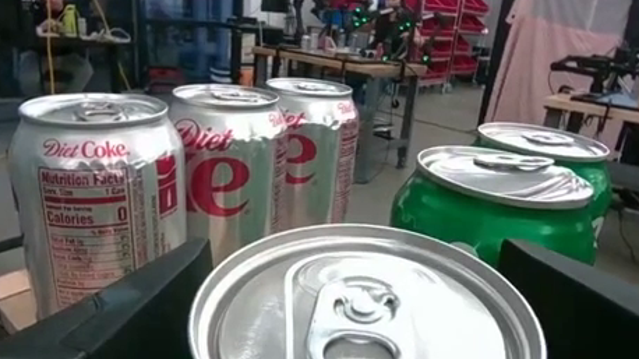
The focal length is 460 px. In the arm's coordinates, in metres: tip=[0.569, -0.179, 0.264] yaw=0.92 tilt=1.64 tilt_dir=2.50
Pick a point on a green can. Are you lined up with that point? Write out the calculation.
Green can: at (367, 342)
Going straight down, the gripper lands at: (368, 260)
Offset right in the picture ≈ -0.003 m
Offset up in the picture ≈ -0.032 m
Picture right, in the arm's axes = (cos(yaw), sin(yaw)) = (cos(0.92), sin(0.92)) = (0.606, 0.796)
Picture up, in the arm's axes = (-sin(yaw), cos(yaw)) = (-0.796, 0.606)
Move = offset right * picture right + offset up * picture up = -0.003 * (0.606, 0.796) + (-0.032) * (-0.796, 0.606) = (0.024, -0.022) m
Goal = tip + move = (0.569, -0.179) + (0.024, -0.022) = (0.593, -0.201) m
Distance to move = sqrt(0.024^2 + (-0.022)^2) = 0.033 m
Lined up (within 0.02 m)? 0.033 >= 0.02, so no
